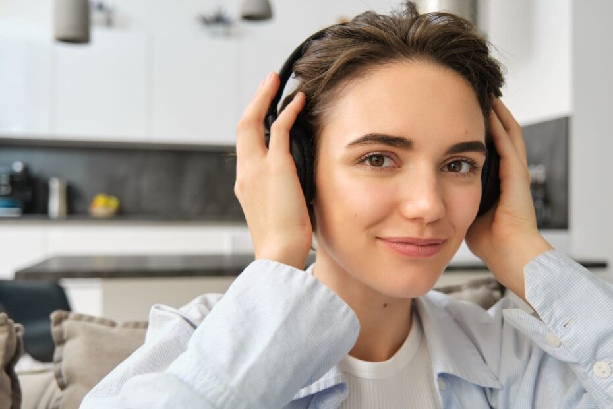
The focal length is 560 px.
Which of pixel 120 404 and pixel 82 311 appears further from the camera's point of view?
pixel 82 311

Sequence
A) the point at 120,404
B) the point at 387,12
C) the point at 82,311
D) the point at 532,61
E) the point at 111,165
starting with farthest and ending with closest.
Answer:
the point at 111,165, the point at 82,311, the point at 532,61, the point at 387,12, the point at 120,404

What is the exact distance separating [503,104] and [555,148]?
2473mm

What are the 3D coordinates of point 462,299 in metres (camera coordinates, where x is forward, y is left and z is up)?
(1.32, -0.37, -0.22)

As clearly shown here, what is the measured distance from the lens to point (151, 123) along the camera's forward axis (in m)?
4.63

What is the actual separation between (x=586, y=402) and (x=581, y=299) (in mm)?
169

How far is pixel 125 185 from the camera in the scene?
5102mm

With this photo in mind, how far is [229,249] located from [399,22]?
1.65 meters

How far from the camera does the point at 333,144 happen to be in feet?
3.02

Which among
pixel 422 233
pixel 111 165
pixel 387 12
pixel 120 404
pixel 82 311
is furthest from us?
pixel 111 165

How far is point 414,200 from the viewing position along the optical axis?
33.2 inches

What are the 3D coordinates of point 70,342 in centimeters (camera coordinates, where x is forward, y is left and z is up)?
(109, 46, -27)

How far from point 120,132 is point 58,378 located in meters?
3.82

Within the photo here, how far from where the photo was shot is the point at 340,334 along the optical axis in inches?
31.1

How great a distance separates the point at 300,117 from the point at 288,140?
10 cm

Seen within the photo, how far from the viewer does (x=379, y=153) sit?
881 millimetres

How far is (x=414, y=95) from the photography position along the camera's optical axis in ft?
2.89

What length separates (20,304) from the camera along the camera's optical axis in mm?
2393

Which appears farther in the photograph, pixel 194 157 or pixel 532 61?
pixel 194 157

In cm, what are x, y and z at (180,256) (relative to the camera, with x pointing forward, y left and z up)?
(240, 54, -22)

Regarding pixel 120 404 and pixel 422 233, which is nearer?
pixel 120 404

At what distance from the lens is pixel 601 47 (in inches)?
125

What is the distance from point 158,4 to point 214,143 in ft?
4.00
